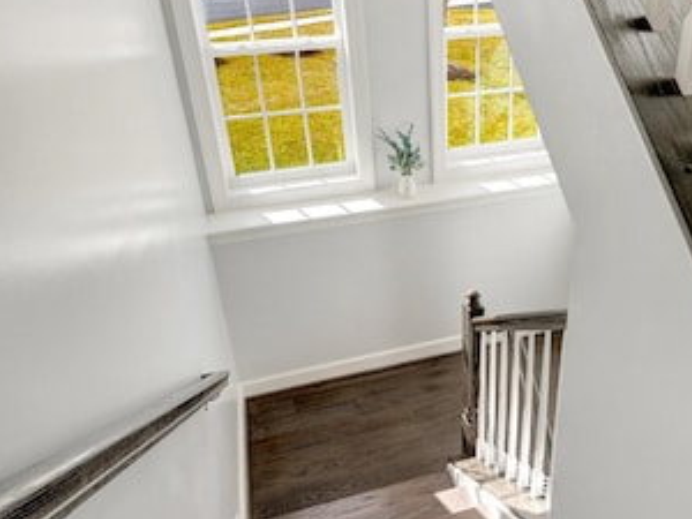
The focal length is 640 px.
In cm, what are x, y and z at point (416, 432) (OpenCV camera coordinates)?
(41, 94, 356)

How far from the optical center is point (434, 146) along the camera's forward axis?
3563 mm

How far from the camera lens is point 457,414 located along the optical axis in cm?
364

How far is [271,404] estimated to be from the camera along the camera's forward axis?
3.84 meters

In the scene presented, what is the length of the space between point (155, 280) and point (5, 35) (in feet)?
3.41

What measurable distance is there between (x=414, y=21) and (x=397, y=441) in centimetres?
222

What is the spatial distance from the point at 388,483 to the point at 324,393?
0.75 metres

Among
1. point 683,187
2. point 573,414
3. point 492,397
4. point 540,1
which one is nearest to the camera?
point 683,187

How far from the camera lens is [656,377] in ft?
3.53

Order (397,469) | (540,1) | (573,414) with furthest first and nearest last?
1. (397,469)
2. (573,414)
3. (540,1)

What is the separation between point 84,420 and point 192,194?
6.11 feet

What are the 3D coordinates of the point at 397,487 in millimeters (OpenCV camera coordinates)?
(264, 1059, 3075)

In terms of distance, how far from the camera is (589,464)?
1.44m

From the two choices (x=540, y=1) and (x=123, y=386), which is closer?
(x=540, y=1)

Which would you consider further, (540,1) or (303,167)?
(303,167)

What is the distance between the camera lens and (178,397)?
1.83 m

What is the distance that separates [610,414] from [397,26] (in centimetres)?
252

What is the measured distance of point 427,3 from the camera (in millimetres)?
3215

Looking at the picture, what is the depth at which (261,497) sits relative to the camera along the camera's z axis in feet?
10.9

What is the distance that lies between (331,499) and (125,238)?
1.90m

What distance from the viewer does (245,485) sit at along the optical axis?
131 inches

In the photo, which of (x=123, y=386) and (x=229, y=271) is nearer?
(x=123, y=386)

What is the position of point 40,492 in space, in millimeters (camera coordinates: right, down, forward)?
(-390, 303, 953)
